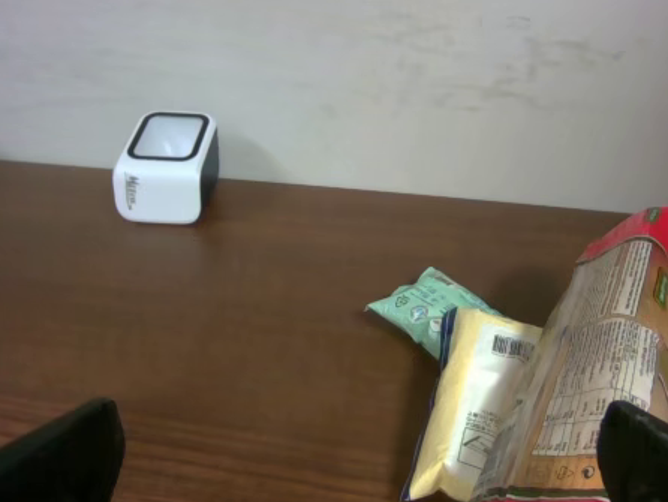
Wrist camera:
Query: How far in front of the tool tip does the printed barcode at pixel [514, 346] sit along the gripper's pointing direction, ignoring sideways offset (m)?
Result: 0.178m.
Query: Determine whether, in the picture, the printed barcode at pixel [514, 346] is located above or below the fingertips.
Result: Above.
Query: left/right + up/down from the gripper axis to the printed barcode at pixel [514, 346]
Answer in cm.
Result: Right 9.6cm and down 11.1cm.
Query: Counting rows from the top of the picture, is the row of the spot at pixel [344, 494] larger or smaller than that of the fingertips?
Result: Larger.
